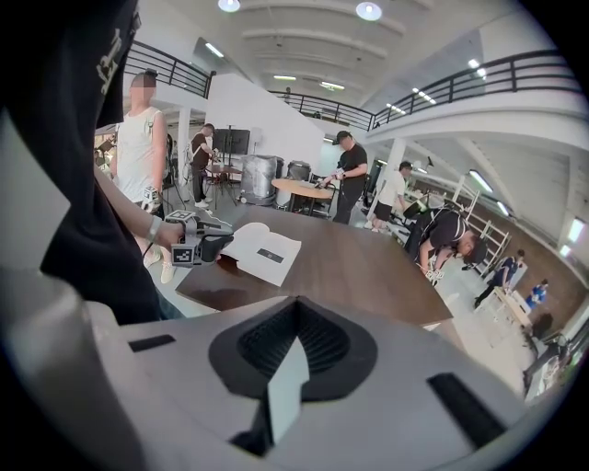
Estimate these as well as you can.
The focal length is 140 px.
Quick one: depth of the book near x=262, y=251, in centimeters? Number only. 56.1
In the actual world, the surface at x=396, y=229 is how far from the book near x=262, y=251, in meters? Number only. 3.160
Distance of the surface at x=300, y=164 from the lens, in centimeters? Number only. 320.1
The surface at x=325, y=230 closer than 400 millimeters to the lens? no
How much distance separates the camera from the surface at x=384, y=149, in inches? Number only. 194.8
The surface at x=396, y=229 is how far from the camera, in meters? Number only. 2.685
